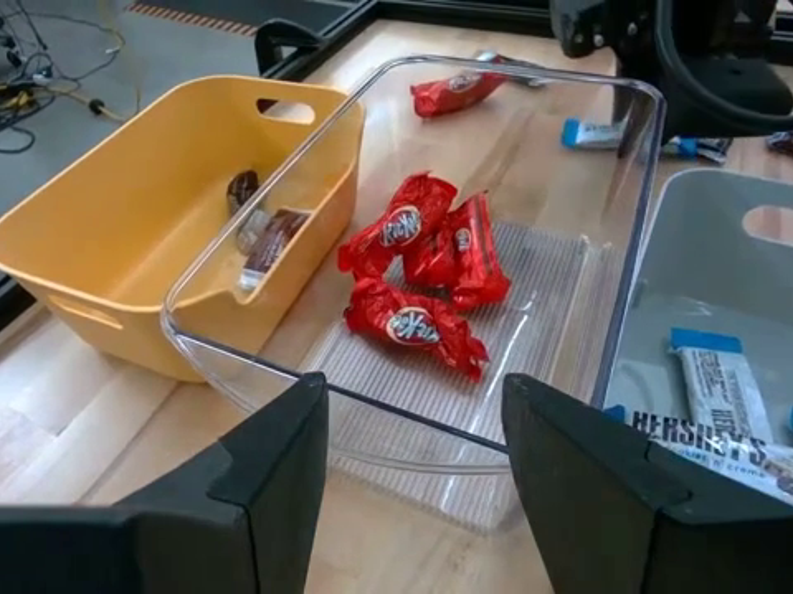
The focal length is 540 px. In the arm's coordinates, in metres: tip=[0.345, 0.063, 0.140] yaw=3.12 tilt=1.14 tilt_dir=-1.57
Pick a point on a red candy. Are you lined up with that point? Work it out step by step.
Red candy: pixel (413, 320)
Spot straight below the gripper: below the picture
Offset right in the picture ≈ 0.006 m
Offset up in the picture ≈ 0.129 m
Picture right, in the arm's axes = (cos(yaw), sin(yaw)) = (cos(3.12), sin(3.12)) = (-1.000, 0.022)
Picture up, in the arm's axes = (-sin(yaw), cos(yaw)) = (-0.022, -1.000)
Move = offset right × picture right + offset up × picture up = 0.006 × (-1.000, 0.022) + 0.129 × (-0.022, -1.000) = (-0.009, -0.129) m
Goal = tip + move = (0.345, 0.063) + (-0.009, -0.129) = (0.336, -0.066) m
Distance to move = √((-0.009)² + (-0.129)²) = 0.129 m
Lined up (within 0.02 m)? 0.129 ≥ 0.02, so no
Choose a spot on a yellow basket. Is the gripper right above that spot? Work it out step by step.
Yellow basket: pixel (96, 241)
Spot straight below the gripper: below the picture
Offset right in the picture ≈ -0.185 m
Offset up in the picture ≈ 0.197 m
Picture right, in the arm's axes = (cos(yaw), sin(yaw)) = (cos(3.12), sin(3.12)) = (-1.000, 0.022)
Picture up, in the arm's axes = (-sin(yaw), cos(yaw)) = (-0.022, -1.000)
Move = offset right × picture right + offset up × picture up = -0.185 × (-1.000, 0.022) + 0.197 × (-0.022, -1.000) = (0.181, -0.201) m
Goal = tip + move = (0.345, 0.063) + (0.181, -0.201) = (0.526, -0.138) m
Distance to move = √(0.181² + (-0.201)²) = 0.270 m
Lined up (within 0.02 m)? 0.270 ≥ 0.02, so no
